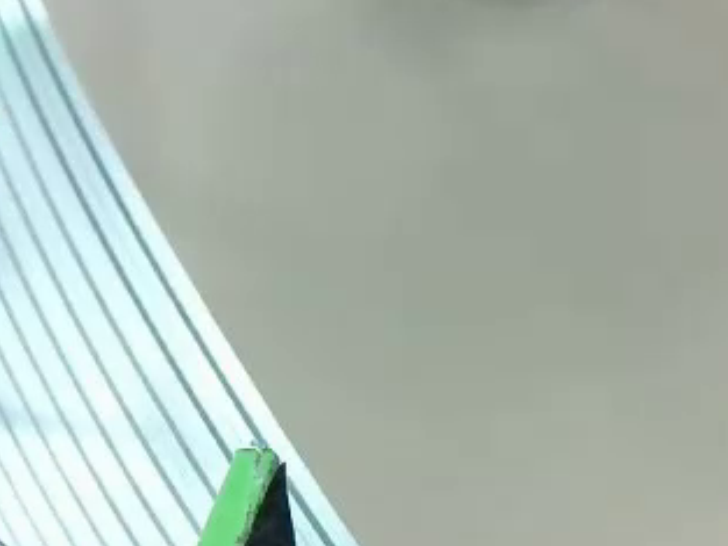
[INFO] measured depth of point x=343, y=161: 484 mm.
[INFO] point x=587, y=149 camera range: 445 mm.
[INFO] sensor-to-point x=150, y=279 distance: 678 mm.
[INFO] point x=24, y=19 range from camera: 739 mm.
[INFO] d(point x=343, y=161, point x=587, y=149): 139 mm.
[INFO] point x=8, y=440 depth value: 716 mm.
[INFO] depth reading for point x=545, y=482: 441 mm.
